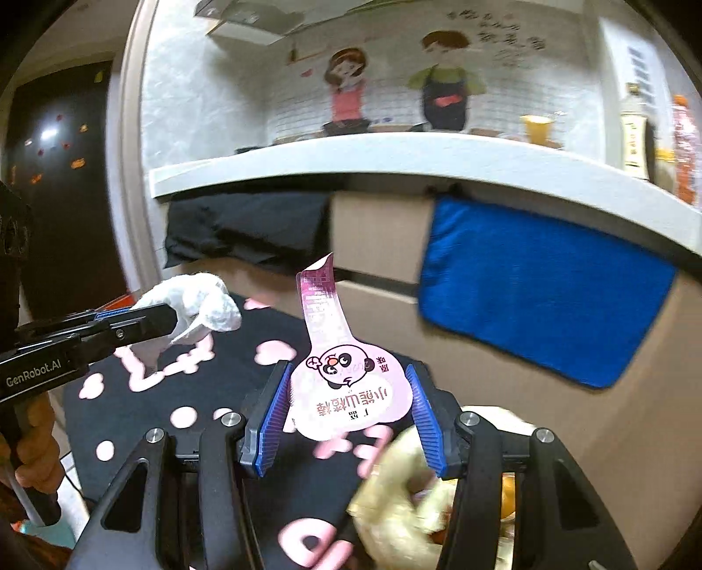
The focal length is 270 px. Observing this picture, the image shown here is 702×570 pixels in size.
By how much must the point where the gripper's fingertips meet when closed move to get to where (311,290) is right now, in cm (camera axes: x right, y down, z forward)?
(-2.1, -4.0, 1.4)

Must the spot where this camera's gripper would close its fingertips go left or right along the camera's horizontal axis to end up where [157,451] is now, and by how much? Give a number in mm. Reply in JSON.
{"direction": "left", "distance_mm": 56}

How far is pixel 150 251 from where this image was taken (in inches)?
31.43

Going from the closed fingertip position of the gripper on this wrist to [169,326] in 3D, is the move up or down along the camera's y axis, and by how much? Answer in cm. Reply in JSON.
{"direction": "up", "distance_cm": 1.9}

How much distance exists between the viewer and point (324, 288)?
0.145m

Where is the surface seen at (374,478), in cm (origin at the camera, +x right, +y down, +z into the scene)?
(2.8, 19.8, 24.8)

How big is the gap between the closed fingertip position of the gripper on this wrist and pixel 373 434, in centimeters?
22.0

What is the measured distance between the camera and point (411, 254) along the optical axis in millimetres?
376

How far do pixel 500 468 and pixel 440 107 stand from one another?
3.154 ft

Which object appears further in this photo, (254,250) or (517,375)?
(254,250)

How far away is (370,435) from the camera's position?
302mm

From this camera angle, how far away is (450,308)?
36.5cm

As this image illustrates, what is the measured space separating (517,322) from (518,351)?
0.048m

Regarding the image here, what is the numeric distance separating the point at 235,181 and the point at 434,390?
1.805ft

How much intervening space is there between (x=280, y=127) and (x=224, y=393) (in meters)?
1.159

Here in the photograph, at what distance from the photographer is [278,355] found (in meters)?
0.445

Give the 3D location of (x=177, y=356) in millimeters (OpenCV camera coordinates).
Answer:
(-335, 115, 443)

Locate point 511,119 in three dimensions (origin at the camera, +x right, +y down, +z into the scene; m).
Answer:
(0.504, -0.550, 0.588)

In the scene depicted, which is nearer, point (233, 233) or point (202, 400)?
point (202, 400)

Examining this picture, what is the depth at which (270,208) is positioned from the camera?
448 millimetres

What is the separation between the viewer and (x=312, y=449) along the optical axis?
0.941 feet

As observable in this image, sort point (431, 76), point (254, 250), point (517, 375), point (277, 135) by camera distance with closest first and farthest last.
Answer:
point (517, 375), point (254, 250), point (431, 76), point (277, 135)

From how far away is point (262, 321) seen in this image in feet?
1.771

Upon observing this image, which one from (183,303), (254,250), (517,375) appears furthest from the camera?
(254,250)

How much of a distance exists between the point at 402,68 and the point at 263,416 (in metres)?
1.054

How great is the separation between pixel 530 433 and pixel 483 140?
1.185 ft

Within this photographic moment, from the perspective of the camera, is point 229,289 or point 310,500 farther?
point 229,289
